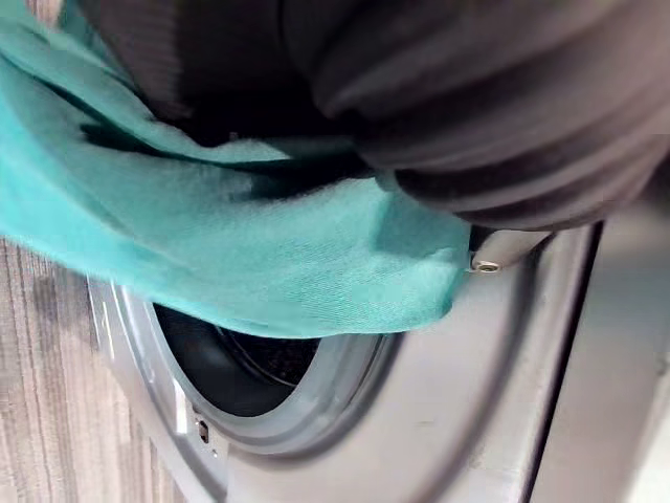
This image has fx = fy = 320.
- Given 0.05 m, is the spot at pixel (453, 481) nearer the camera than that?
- No
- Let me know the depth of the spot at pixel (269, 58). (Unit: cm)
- I'd estimate 6.1 cm.
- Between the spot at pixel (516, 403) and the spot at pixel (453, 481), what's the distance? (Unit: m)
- Roughly 0.035 m.
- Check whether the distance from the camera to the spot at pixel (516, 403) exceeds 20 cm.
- No
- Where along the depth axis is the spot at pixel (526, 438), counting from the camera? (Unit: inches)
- It's 3.6 in away.
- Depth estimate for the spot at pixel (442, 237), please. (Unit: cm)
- It's about 8.7 cm away.
